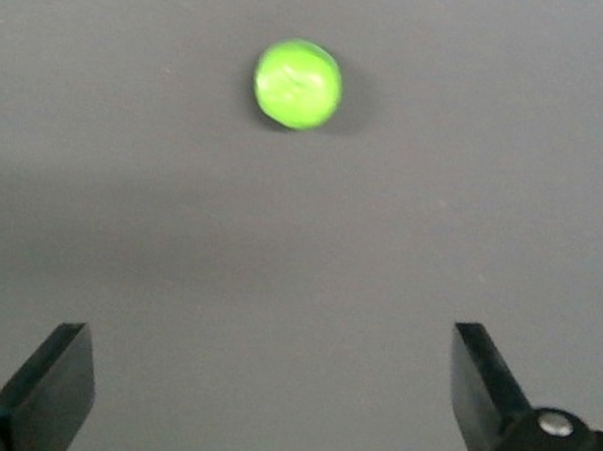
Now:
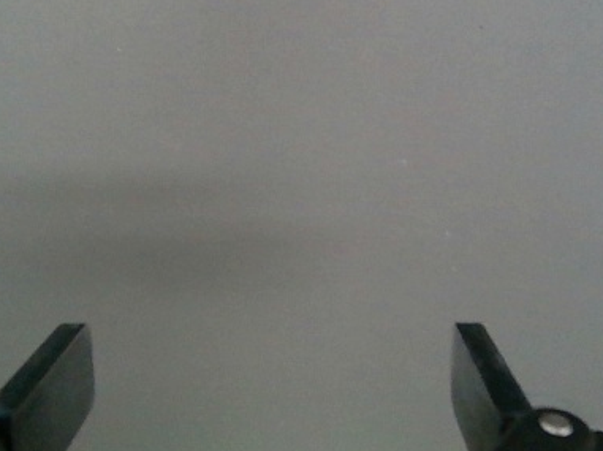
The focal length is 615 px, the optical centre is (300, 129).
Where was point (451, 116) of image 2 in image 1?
[495, 160]
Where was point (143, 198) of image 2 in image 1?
[179, 220]
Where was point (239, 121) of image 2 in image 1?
[283, 149]
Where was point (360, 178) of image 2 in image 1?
[398, 215]
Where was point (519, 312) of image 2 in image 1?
[548, 361]
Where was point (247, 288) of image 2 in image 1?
[276, 318]
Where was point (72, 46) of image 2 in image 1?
[122, 64]
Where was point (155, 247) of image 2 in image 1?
[188, 270]
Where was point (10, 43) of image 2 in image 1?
[61, 56]
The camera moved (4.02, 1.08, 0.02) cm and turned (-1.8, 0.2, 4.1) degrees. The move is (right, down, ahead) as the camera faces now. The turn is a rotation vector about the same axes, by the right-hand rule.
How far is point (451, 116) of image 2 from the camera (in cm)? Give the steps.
Match in image 1: (495, 160)
Lens distortion: small
With the camera's turn undone = (495, 160) rotated by (1.8, -0.2, -4.1) degrees = (494, 127)
Parallax in x = 494 − 451 = 43 px
Pixels from centre = 494 − 300 = 194 px
Depth = (focal length × move right − pixels from centre × move ahead) / parallax = (615 × 4.02 − 194 × 0.02) / 43 = (2472.3 − 3.88) / 43 = 2468.42 / 43 = 57.4 cm
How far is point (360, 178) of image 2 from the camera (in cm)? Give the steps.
Match in image 1: (398, 215)
Lens distortion: small
With the camera's turn undone = (398, 215) rotated by (1.8, -0.2, -4.1) degrees = (401, 188)
Parallax in x = 401 − 360 = 41 px
Pixels from centre = 401 − 300 = 101 px
Depth = (focal length × move right − pixels from centre × move ahead) / parallax = (615 × 4.02 − 101 × 0.02) / 41 = (2472.3 − 2.02) / 41 = 2470.28 / 41 = 60.3 cm
